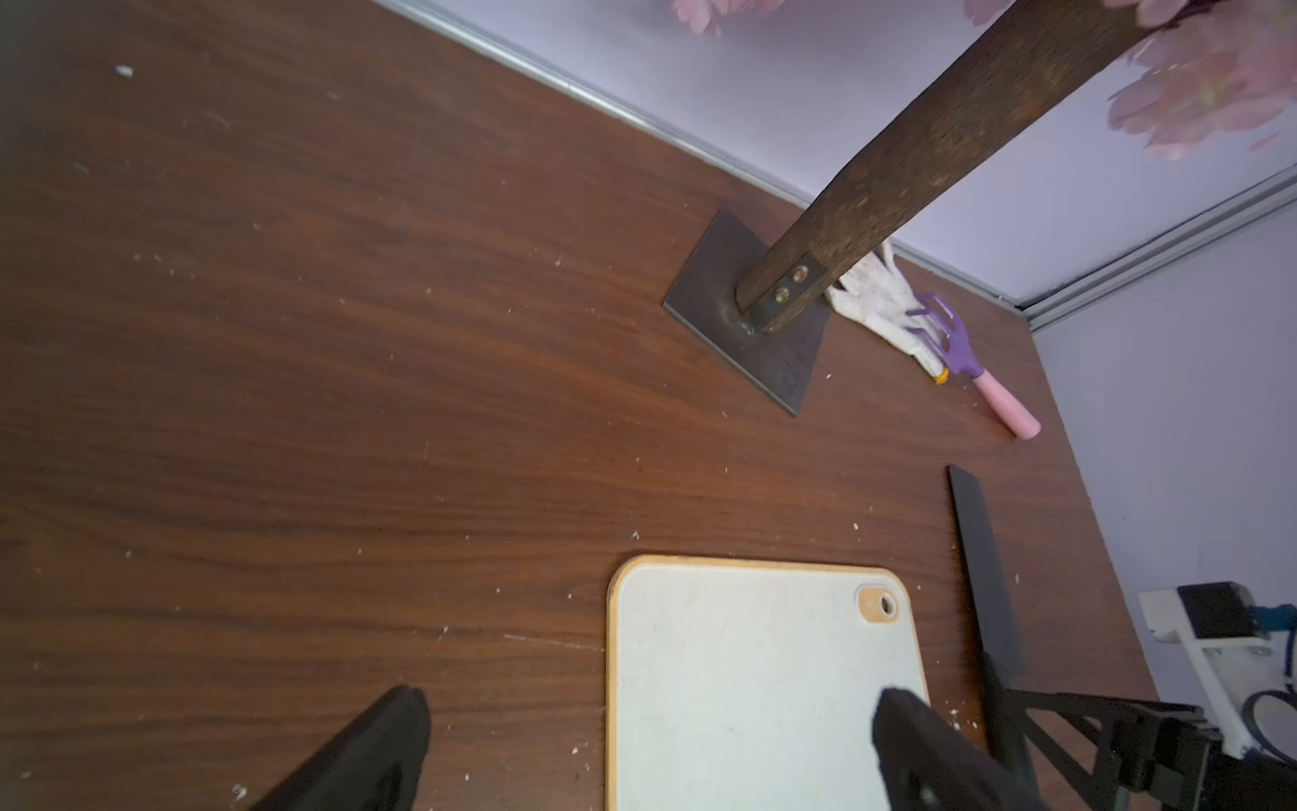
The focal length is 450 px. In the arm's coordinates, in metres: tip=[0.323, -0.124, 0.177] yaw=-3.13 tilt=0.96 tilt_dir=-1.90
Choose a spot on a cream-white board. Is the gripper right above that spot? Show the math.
Cream-white board: at (750, 660)
Spot straight below the gripper: (509, 663)
Gap right in the picture ~ 0.147 m
Gap up in the picture ~ -0.001 m
Picture right, in the arm's axes = (cos(yaw), sin(yaw)) = (cos(-3.13), sin(-3.13)) = (-1.000, -0.012)
Picture up, in the arm's axes = (-sin(yaw), cos(yaw)) = (0.012, -1.000)
Move = gap right * picture right + gap up * picture up = 0.147 * (-1.000, -0.012) + (-0.001) * (0.012, -1.000) = (-0.147, -0.001) m
Target = tip + move = (0.323, -0.124) + (-0.147, -0.001) = (0.176, -0.125) m
Length of the move = sqrt((-0.147)**2 + (-0.001)**2) = 0.147 m
Lined up (within 0.02 m)? 0.147 >= 0.02, so no
